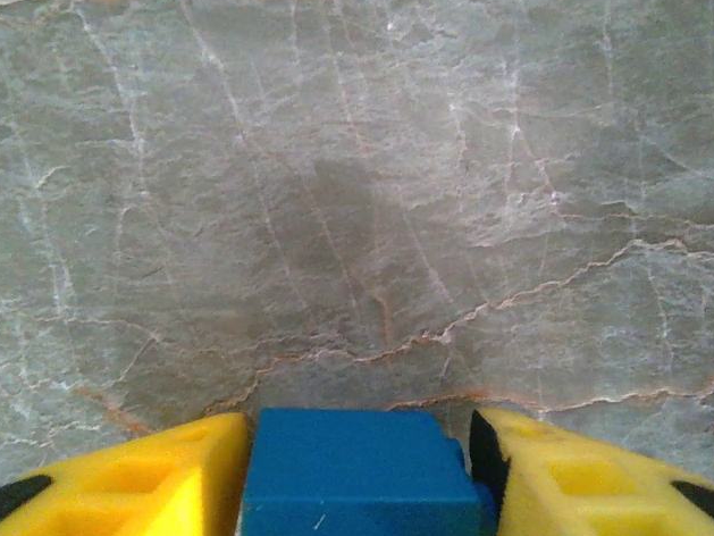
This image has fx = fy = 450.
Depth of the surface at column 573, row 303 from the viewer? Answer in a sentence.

I'd say 10.3 cm.

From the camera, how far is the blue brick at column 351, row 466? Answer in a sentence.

The blue brick at column 351, row 466 sits about 7.8 cm away.

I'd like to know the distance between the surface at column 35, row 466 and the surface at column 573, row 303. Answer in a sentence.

They're about 12.4 cm apart.

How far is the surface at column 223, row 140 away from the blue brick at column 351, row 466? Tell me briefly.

About 6.7 cm, straight-line.

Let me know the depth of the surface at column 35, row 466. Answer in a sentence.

It's about 9.4 cm away.

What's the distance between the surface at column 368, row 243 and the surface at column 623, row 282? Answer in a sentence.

They're about 6.0 cm apart.

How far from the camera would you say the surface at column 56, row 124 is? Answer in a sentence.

It's about 8.6 cm away.

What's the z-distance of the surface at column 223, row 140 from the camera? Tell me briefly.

Close to 9.0 cm.

